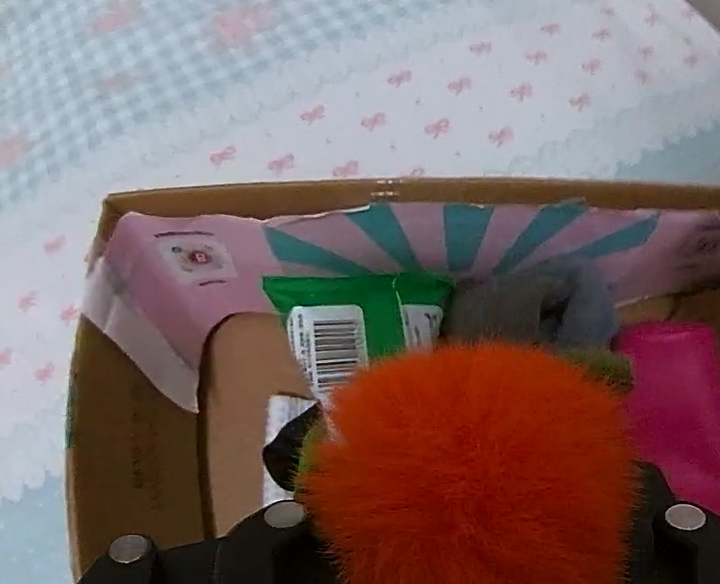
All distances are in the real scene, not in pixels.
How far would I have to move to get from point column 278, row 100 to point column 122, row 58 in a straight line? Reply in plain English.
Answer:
About 14.7 centimetres, straight-line.
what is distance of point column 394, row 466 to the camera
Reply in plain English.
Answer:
Roughly 7.9 centimetres from the viewpoint.
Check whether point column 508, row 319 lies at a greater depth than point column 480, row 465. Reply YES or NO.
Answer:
YES
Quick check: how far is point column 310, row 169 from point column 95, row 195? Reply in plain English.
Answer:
It's about 14.1 centimetres.
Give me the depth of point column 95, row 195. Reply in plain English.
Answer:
Its depth is about 30.9 centimetres.
